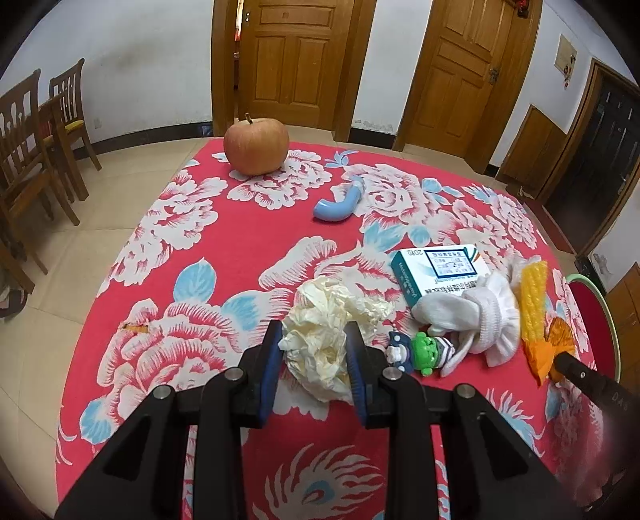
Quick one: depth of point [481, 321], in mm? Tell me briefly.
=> Looks like 122 mm.
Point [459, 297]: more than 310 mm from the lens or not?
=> No.
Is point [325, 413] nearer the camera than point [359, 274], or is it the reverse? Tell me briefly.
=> That would be point [325, 413].
